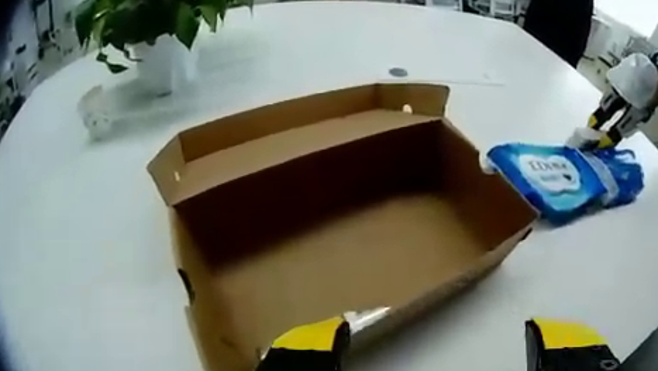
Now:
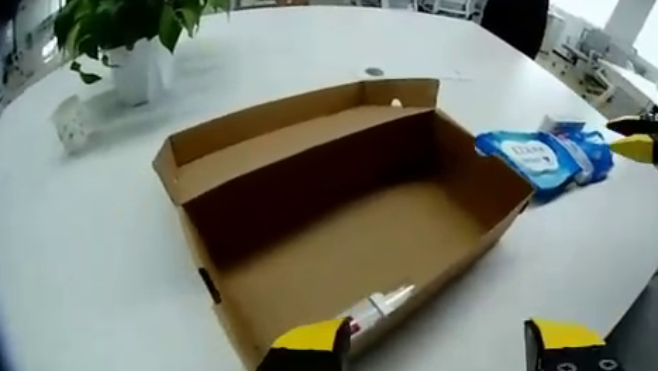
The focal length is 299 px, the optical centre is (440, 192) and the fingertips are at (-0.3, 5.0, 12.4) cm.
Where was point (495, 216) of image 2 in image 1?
[497, 237]
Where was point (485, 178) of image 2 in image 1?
[488, 196]
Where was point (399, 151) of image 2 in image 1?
[403, 161]
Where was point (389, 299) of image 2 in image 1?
[363, 318]
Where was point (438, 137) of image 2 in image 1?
[444, 149]
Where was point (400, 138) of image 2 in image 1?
[406, 147]
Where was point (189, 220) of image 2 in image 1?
[179, 221]
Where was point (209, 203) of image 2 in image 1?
[204, 204]
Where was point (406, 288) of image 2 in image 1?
[382, 309]
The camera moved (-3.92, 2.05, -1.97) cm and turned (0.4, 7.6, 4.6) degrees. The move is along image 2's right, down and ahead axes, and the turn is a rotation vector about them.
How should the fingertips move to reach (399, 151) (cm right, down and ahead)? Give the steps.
Match in image 1: (403, 161)
Lens distortion: small
Corrected for the turn = (403, 161) rotated by (-0.4, -7.6, -4.6) degrees = (360, 167)
Shift in x = 360 - 399 = -39 px
Pixels from centre = 360 - 440 = -80 px
Depth = (focal length * move right - pixels from centre * move ahead) / shift = (299 * (-3.92) - (-80) * (-1.97)) / (-39) = (-1172.08 - 157.6) / (-39) = -1329.68 / (-39) = 34.1 cm
Right of the camera = (x - centre x) * depth / focal length = (399 - 440) * 34.1 / 299 = -4.7 cm
Down from the camera = (y - centre y) * depth / focal length = (151 - 192) * 34.1 / 299 = -4.7 cm
From the fingertips = (right, down, depth) - fingertips = (-4.7, -4.7, 34.1) - (-0.3, 5.0, 12.4) = (-4.4, -9.7, 21.7) cm
Is that point where the fingertips would close? no
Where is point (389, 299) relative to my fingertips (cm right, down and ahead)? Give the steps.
Match in image 1: (363, 318)
Lens distortion: large, but it mostly cancels out here
Corrected for the turn = (363, 318) rotated by (-0.4, -7.6, -4.6) degrees = (330, 334)
Shift in x = 330 - 389 = -59 px
Pixels from centre = 330 - 440 = -110 px
Depth = (focal length * move right - pixels from centre * move ahead) / shift = (299 * (-3.92) - (-110) * (-1.97)) / (-59) = (-1172.08 - 216.7) / (-59) = -1388.78 / (-59) = 23.5 cm
Right of the camera ~ -4.3 cm
Down from the camera ~ 8.9 cm
From the fingertips = (right, down, depth) - fingertips = (-4.3, 8.9, 23.5) - (-0.3, 5.0, 12.4) = (-4.0, 3.9, 11.1) cm
Is that point where the fingertips would close? no
